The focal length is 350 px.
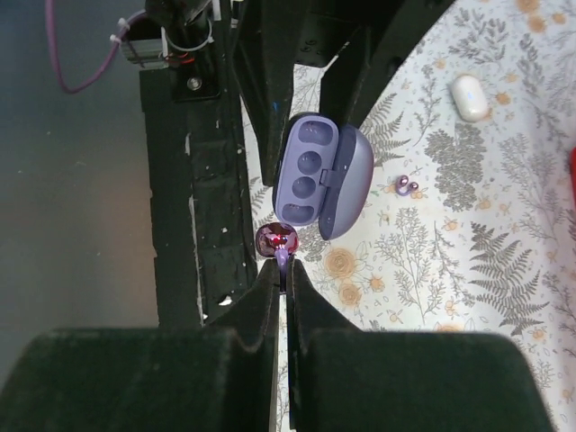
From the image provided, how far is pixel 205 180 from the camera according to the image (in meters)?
0.479

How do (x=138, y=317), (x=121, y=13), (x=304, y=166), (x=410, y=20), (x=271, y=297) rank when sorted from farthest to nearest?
(x=121, y=13), (x=138, y=317), (x=304, y=166), (x=410, y=20), (x=271, y=297)

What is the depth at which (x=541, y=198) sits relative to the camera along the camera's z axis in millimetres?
492

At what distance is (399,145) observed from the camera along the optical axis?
1.631ft

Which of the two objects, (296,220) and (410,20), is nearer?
(410,20)

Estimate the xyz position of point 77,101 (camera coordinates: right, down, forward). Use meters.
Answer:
(-0.295, -0.167, 0.491)

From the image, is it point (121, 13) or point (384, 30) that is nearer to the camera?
point (384, 30)

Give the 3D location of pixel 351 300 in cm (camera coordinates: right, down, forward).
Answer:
(8.2, 10.4, 45.8)

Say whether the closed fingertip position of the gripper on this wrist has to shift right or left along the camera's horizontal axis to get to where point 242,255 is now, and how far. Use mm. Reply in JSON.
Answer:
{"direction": "left", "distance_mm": 59}

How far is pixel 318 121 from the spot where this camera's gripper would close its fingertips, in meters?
0.080

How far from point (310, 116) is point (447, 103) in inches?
16.36

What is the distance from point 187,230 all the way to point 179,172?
0.081m

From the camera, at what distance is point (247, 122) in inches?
19.52

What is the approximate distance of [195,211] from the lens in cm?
47.0

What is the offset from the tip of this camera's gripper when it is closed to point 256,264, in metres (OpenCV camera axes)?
(-0.041, 0.039, 0.313)

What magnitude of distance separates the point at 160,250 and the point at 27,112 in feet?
0.899

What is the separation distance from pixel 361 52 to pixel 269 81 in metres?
0.048

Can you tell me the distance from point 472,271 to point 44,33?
0.690 m

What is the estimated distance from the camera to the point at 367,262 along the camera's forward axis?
0.467 m

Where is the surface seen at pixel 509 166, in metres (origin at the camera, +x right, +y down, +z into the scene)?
(0.315, -0.075, 0.498)

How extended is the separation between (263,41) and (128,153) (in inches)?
15.31

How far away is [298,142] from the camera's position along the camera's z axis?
0.183 meters

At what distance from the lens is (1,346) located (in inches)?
17.04

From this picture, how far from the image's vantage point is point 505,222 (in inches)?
19.05

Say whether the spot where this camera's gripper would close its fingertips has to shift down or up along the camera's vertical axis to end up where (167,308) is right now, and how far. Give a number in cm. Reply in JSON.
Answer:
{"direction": "down", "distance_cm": 9.3}

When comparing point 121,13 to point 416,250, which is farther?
point 121,13

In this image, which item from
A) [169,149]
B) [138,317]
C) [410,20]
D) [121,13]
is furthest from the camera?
[121,13]
